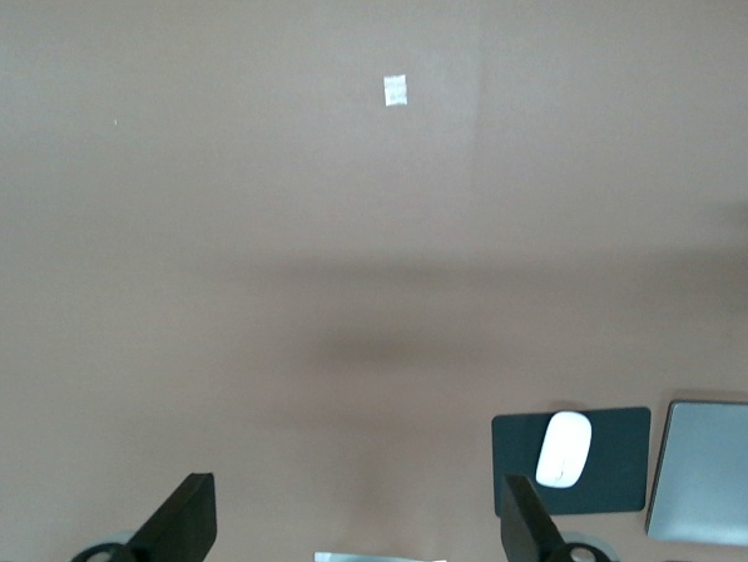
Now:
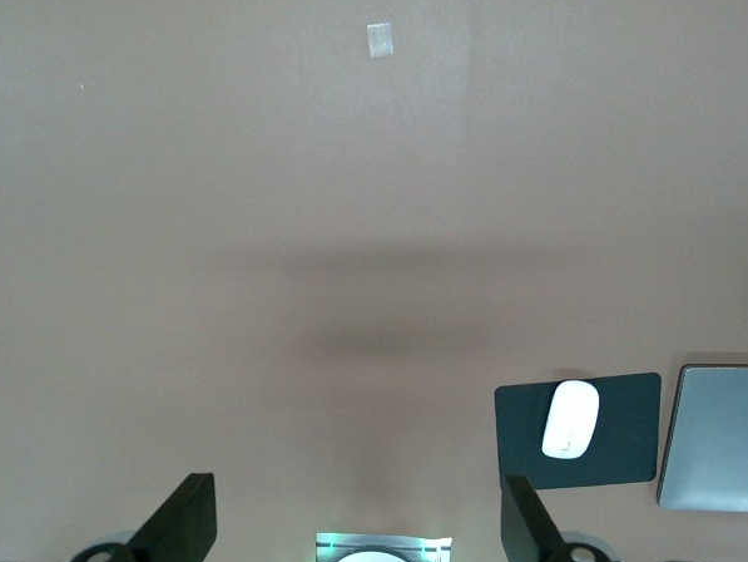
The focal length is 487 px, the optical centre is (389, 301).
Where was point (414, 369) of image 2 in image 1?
[415, 396]
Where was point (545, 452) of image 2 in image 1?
[539, 480]
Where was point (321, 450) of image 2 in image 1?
[323, 472]
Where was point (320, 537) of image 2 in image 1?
[317, 557]
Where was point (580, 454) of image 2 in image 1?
[572, 483]
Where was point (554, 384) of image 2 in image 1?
[549, 414]
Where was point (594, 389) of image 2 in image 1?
[587, 420]
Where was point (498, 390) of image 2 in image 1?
[495, 419]
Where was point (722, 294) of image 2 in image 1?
[708, 334]
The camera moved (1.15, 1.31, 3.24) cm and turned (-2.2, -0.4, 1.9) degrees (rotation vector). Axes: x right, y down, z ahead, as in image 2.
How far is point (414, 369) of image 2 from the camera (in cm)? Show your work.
Same point in image 1: (415, 396)
Lens distortion: small
Corrected for the turn = (415, 396) rotated by (2.2, 0.4, -1.9) degrees = (421, 376)
Shift in x = 421 − 414 = 7 px, too small to triangulate
Estimated depth ≈ 61.3 cm
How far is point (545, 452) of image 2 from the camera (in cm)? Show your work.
Same point in image 1: (539, 480)
Lens distortion: small
Corrected for the turn = (539, 480) rotated by (2.2, 0.4, -1.9) degrees = (546, 454)
Shift in y = 454 − 452 = 2 px, too small to triangulate
Estimated depth ≈ 62.4 cm
